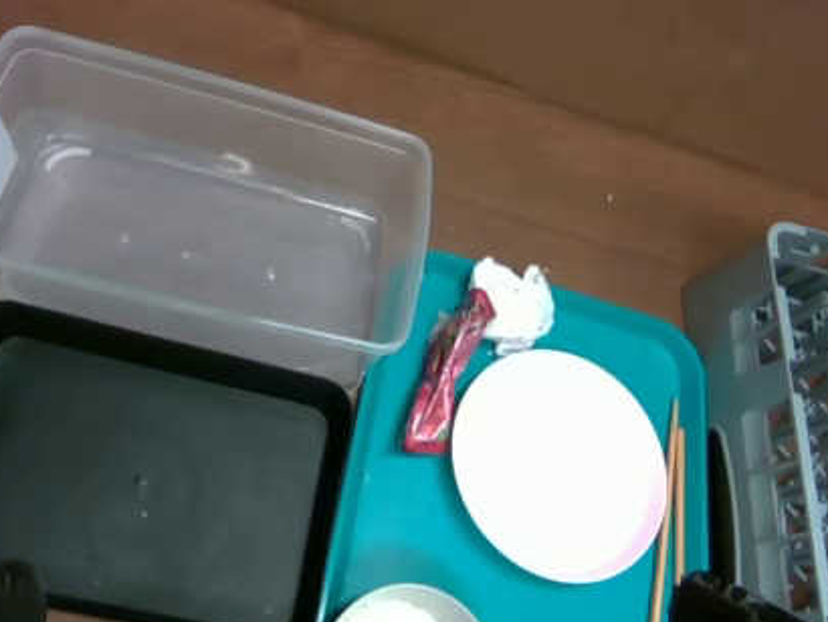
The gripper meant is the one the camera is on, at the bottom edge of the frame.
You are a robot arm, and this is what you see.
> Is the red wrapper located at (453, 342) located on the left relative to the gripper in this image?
Nope.
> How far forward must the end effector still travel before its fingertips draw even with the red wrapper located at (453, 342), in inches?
15.6 inches.
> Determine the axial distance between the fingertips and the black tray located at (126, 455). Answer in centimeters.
31.5 centimeters.
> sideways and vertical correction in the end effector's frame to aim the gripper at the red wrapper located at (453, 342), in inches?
Right by 2.9 inches and down by 5.4 inches.
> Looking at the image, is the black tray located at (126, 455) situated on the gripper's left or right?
Left.
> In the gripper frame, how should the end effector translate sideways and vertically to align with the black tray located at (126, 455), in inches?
Left by 6.4 inches and down by 7.4 inches.
